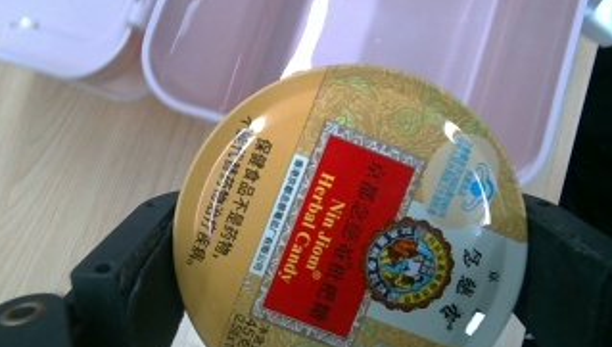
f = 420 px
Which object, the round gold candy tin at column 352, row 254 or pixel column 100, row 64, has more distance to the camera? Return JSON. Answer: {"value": "pixel column 100, row 64"}
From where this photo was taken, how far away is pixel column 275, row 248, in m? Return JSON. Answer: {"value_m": 0.073}
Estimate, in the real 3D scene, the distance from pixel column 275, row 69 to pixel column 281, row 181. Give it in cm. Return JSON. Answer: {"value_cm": 24.0}
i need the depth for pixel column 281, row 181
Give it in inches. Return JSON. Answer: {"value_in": 2.9}
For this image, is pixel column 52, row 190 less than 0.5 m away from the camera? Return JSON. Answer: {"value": true}
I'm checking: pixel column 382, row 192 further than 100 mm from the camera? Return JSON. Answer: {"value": false}
